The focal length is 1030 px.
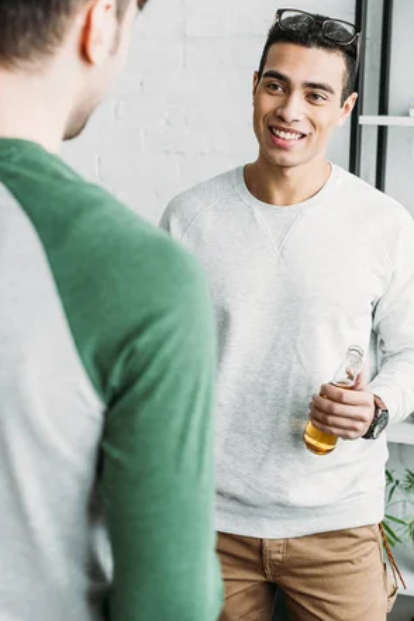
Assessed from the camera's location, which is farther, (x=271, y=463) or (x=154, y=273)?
(x=271, y=463)

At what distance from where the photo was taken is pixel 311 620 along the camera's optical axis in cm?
197

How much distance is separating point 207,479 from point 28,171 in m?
0.28

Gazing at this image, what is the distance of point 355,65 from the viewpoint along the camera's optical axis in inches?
80.8

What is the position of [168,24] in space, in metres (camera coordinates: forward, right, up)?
(2.88, -0.11, 0.80)

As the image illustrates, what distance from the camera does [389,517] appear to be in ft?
8.98

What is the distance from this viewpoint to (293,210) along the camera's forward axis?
1946mm

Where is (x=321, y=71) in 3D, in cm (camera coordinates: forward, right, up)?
(196, 22, 46)

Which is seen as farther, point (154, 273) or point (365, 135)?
point (365, 135)

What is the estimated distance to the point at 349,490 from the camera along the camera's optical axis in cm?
191

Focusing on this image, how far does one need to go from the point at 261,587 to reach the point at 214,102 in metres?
1.43

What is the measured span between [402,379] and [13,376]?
1243 millimetres

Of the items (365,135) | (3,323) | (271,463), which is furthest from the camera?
(365,135)

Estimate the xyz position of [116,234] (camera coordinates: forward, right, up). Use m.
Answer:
(0.79, -0.07, 0.06)

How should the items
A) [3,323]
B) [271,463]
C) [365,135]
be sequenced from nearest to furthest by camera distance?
[3,323]
[271,463]
[365,135]

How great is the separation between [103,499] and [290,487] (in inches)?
42.2

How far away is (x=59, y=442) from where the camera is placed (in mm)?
808

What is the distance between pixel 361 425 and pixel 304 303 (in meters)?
0.26

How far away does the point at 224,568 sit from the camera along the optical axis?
1957 millimetres

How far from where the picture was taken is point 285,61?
1958mm

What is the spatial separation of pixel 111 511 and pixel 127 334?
0.15m

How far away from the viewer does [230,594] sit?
1968mm

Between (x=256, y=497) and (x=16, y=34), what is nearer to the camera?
(x=16, y=34)
